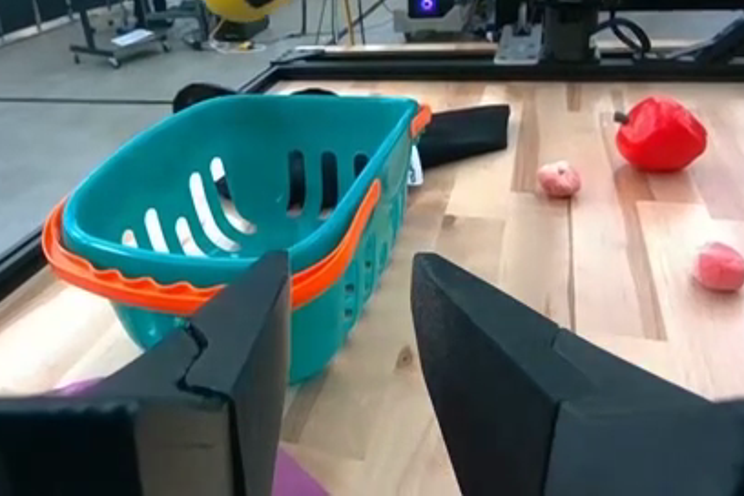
Determine the left-right offset of the red pepper at pixel (661, 132) from the fingertips.
[1] 10.6 in right
[2] 10.6 in left
[1] 10.6 in right
What's the z-distance of the red pepper at pixel (661, 132) from the camera?
[1] 17.8 in
[2] 26.2 in
[1] 17.8 in
